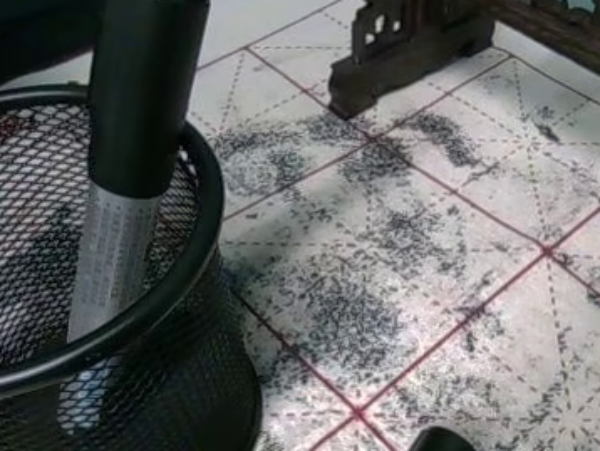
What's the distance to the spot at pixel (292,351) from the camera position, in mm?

roughly 225 mm

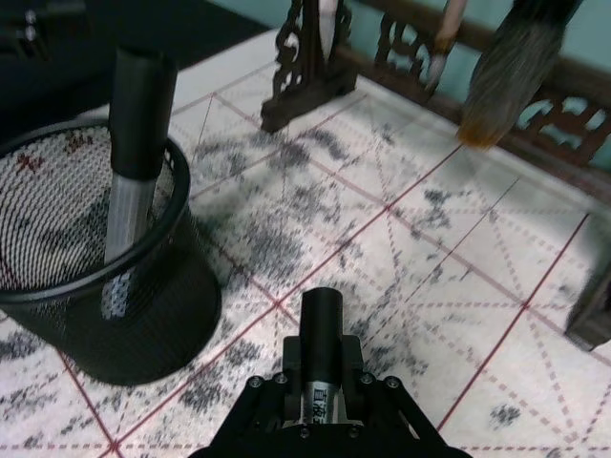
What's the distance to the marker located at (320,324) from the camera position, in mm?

roughly 162 mm

